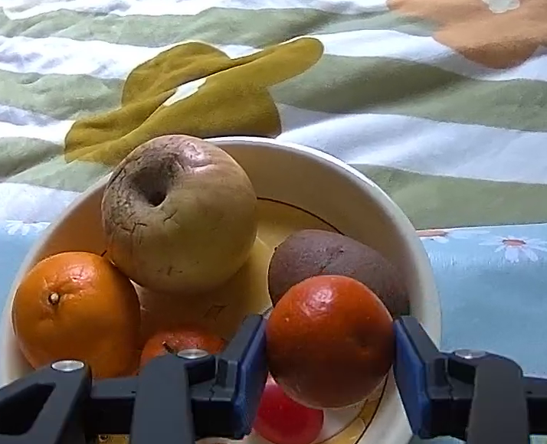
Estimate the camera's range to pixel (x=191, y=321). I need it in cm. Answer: Approximately 25.1 cm.
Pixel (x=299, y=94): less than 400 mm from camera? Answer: Nope.
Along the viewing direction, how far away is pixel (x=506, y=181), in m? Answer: Approximately 0.499 m.
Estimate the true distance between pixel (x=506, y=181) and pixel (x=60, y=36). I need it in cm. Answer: Approximately 64.5 cm.
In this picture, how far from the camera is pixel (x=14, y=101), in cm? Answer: Approximately 71.0 cm.
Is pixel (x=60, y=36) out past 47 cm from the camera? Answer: Yep.
